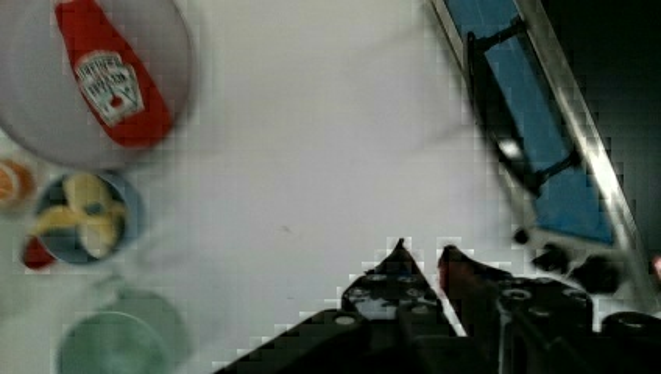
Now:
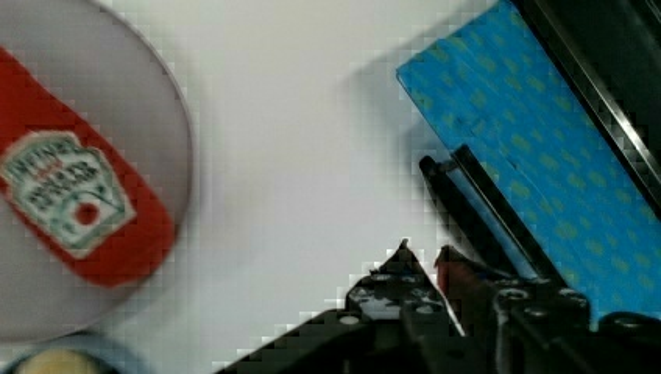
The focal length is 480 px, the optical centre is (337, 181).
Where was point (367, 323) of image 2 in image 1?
on the gripper
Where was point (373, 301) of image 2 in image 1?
on the gripper
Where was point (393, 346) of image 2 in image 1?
on the gripper
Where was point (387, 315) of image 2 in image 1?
on the gripper
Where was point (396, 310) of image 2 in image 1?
on the gripper
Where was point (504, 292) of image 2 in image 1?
on the gripper
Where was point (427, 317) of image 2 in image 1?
on the gripper
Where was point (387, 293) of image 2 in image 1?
on the gripper
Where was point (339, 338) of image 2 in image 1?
on the gripper
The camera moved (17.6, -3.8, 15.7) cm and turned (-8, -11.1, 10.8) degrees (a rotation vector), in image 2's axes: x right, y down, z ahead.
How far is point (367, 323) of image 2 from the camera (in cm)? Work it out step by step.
Same point in image 1: it moves with the camera, so can't triangulate
Depth ~ 10.9 cm
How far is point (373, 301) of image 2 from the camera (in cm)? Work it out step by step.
Same point in image 1: it moves with the camera, so can't triangulate
Depth ~ 11.8 cm
